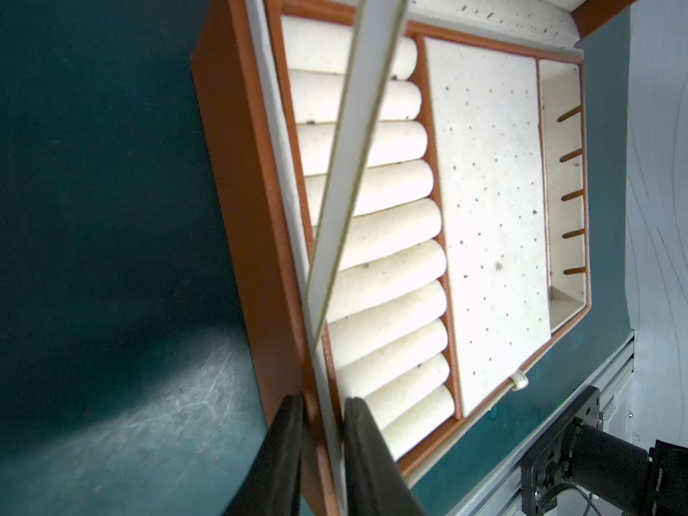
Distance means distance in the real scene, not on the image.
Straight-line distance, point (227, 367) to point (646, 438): thirty-two inches.
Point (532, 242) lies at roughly seven inches from the camera.
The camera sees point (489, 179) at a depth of six inches.
